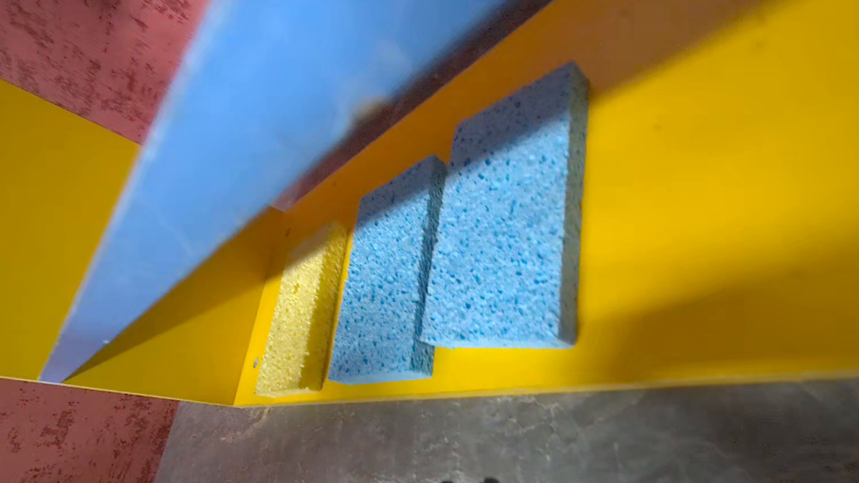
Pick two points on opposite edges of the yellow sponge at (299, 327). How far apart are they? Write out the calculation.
True size ≈ 12.0 cm
Edge pixels: (286, 394), (319, 229)
Size in pixels = sqrt((319 - 286)^2 + (394 - 229)^2) = 168 px
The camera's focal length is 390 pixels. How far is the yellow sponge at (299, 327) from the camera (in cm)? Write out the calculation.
Depth = focal length * true size / size in pixels = 390 * 12.0 / 168 = 27.9 cm
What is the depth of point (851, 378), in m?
0.10
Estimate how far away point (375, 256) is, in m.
0.24
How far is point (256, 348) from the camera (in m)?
0.37
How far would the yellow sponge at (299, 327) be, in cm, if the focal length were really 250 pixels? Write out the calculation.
Depth = focal length * true size / size in pixels = 250 * 12.0 / 168 = 17.9 cm
